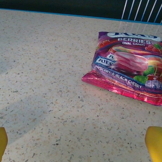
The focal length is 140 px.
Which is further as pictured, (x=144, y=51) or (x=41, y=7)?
(x=41, y=7)

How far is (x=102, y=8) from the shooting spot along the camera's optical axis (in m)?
0.410

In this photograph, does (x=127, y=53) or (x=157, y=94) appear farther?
(x=127, y=53)

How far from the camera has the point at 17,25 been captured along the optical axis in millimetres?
348

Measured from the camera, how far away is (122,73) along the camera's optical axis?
0.204 meters

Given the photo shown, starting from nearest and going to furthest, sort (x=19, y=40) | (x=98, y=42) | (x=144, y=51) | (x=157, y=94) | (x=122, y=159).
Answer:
1. (x=122, y=159)
2. (x=157, y=94)
3. (x=144, y=51)
4. (x=98, y=42)
5. (x=19, y=40)

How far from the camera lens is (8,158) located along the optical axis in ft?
0.479

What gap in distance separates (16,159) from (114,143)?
0.111 m

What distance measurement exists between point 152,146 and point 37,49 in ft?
0.845

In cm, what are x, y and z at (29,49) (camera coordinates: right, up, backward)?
(-10.6, 6.5, -28.1)

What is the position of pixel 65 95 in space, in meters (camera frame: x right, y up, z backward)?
(-0.023, -0.022, -0.208)

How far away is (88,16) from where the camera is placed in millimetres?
423

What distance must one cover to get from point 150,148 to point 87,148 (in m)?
0.085

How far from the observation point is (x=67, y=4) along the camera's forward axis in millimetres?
415

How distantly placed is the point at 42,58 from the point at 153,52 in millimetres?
192

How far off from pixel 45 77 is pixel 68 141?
0.112 metres

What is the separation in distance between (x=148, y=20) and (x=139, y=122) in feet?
1.134

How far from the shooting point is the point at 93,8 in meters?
0.413

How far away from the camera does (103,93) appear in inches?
8.48

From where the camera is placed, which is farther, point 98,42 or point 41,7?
point 41,7

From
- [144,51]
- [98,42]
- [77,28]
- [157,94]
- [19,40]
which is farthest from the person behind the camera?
[77,28]

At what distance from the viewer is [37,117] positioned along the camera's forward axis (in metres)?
0.181

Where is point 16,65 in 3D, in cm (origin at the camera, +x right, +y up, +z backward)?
(-11.6, 2.7, -24.6)
